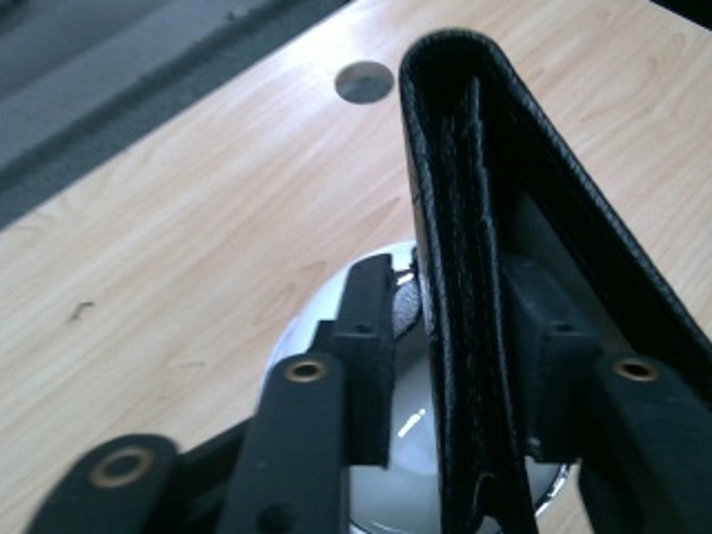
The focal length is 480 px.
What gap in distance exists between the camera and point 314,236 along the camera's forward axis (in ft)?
1.109

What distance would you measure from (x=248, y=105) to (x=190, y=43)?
110.1 centimetres

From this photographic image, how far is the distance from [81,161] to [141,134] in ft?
0.485

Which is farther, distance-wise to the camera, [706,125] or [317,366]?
[706,125]

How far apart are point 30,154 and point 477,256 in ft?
4.584

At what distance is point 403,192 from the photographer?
34.7 cm

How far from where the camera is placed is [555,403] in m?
0.074

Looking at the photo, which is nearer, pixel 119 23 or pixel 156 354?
pixel 156 354

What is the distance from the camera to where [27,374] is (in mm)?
315

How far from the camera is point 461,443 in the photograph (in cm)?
7.9

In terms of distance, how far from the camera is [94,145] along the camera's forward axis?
1199 millimetres

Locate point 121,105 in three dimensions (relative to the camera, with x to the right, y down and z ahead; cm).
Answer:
(-58.2, -40.3, 124.9)

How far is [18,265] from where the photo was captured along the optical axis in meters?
0.352

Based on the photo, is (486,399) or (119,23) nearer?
(486,399)

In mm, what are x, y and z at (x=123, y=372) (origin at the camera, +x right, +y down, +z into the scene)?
(-143, 65, 309)

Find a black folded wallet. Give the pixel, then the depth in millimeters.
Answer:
[479, 277], 84 millimeters

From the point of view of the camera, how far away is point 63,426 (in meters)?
0.299

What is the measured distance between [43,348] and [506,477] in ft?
1.091
